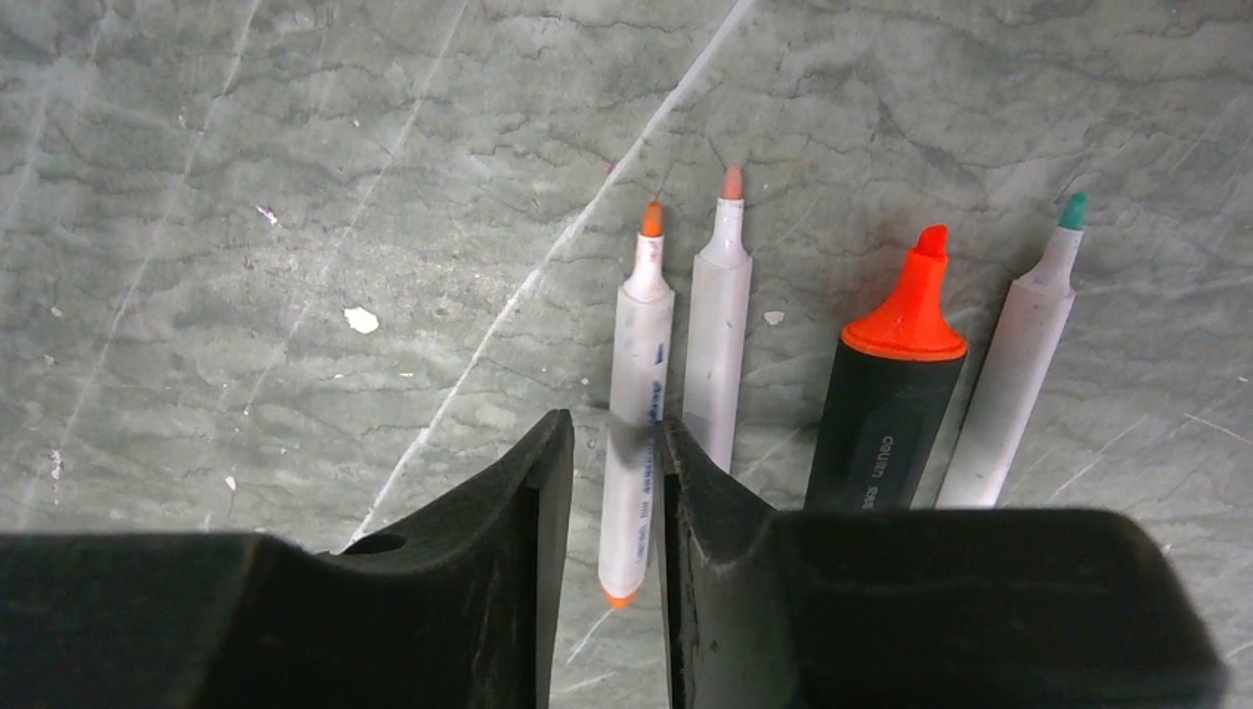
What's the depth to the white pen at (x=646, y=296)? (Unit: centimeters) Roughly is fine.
14 centimeters
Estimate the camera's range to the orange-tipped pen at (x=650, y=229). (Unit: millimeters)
136 millimeters
